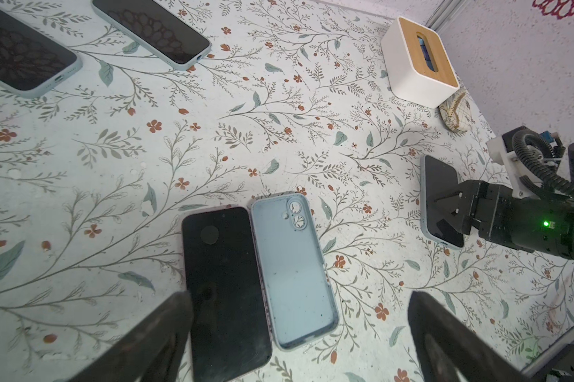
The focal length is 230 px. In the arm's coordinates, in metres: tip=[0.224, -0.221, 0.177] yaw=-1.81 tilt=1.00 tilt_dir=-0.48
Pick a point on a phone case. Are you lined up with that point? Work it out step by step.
Phone case: pixel (300, 295)
Where the gripper would land if it went straight down: (238, 306)
Error right in the image ≈ 0.067 m
Error up in the image ≈ 0.010 m
Image right, in the arm's axes = (cos(yaw), sin(yaw)) = (cos(-1.81), sin(-1.81)) = (-0.237, -0.972)
Image up, in the arm's axes = (-sin(yaw), cos(yaw)) = (0.972, -0.237)
Move = error right × image right + error up × image up = 0.067 × (-0.237, -0.972) + 0.010 × (0.972, -0.237) = (-0.006, -0.067) m
Goal = tip + move = (0.224, -0.221) + (-0.006, -0.067) = (0.218, -0.288) m
Length of the move = √((-0.006)² + (-0.067)²) = 0.067 m
Lined up (within 0.02 m)? 0.067 ≥ 0.02, so no
